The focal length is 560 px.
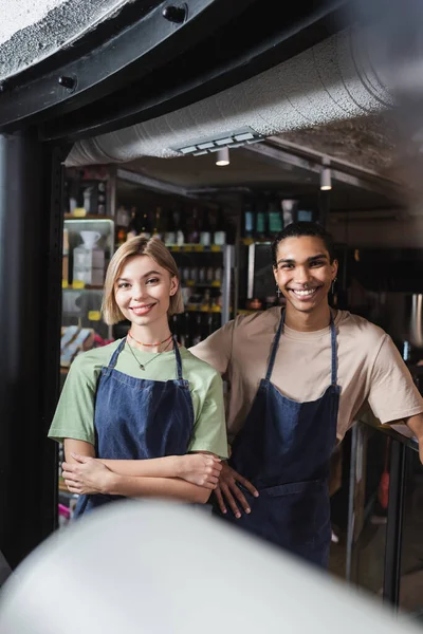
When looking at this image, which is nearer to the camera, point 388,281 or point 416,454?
point 416,454

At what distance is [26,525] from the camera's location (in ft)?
7.32

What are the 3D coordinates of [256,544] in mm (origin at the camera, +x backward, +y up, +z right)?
(-454, -183, 36)

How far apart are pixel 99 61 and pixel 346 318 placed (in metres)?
1.07

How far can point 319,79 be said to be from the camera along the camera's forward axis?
1.44 meters

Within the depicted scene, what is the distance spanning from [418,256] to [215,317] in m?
1.91

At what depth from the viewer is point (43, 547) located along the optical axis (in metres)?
0.52

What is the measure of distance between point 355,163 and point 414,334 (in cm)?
138

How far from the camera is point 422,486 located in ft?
11.6

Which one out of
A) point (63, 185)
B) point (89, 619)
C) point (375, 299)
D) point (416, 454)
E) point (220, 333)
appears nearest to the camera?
point (89, 619)

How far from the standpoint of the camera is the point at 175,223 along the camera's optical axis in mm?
5410

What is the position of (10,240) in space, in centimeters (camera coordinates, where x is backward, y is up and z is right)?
(-209, 28, -75)

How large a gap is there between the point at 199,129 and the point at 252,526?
1306 millimetres

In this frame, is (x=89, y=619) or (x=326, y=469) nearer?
(x=89, y=619)

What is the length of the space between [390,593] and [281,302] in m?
2.06

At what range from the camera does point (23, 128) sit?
2.08 metres

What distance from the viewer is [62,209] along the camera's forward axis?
225 cm

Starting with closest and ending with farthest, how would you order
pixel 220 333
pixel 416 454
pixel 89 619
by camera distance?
pixel 89 619, pixel 220 333, pixel 416 454

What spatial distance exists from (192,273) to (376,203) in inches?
86.8

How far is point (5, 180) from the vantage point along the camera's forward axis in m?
2.08

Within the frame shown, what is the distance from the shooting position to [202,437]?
5.14 ft

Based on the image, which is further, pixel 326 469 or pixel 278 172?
pixel 278 172

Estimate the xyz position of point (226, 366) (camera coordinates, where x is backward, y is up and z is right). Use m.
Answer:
(-1.85, -0.16, 0.05)
